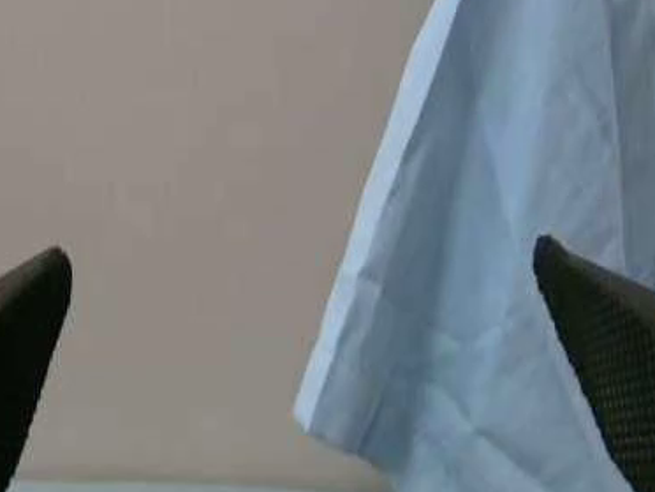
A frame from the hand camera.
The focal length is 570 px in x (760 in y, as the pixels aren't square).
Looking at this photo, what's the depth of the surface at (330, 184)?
Around 61.2 centimetres.
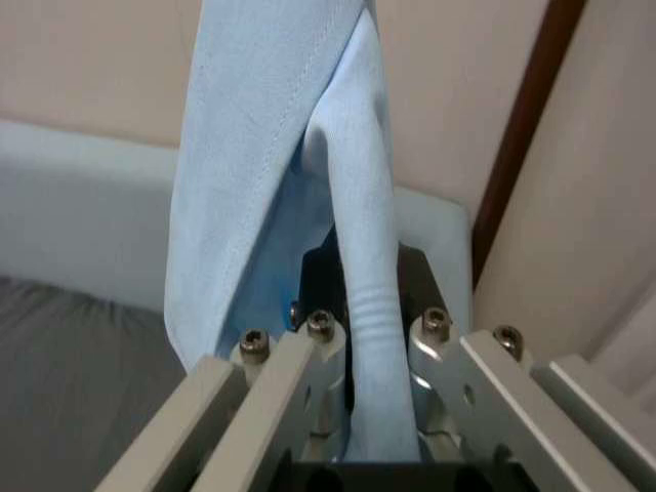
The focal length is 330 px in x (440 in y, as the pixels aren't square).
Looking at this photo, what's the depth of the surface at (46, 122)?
Around 83.6 centimetres.
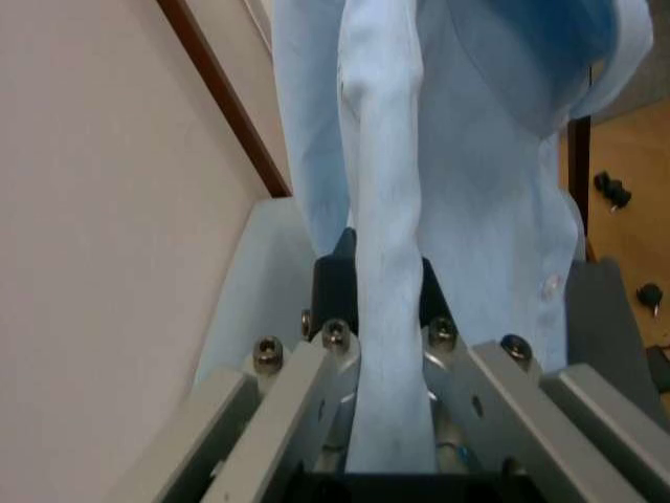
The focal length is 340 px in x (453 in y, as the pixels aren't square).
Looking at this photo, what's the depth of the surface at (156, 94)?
Around 64.8 centimetres.
